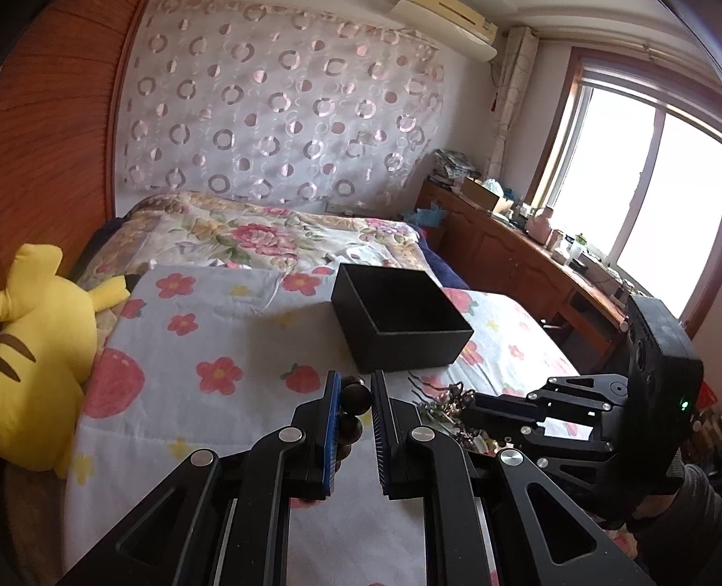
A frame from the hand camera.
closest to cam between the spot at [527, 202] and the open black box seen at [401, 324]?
the open black box seen at [401, 324]
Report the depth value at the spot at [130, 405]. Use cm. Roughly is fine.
17 cm
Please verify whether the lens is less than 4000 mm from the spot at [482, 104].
yes
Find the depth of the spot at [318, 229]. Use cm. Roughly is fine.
126 cm
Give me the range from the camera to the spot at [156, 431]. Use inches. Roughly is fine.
6 in
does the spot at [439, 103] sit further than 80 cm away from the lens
yes
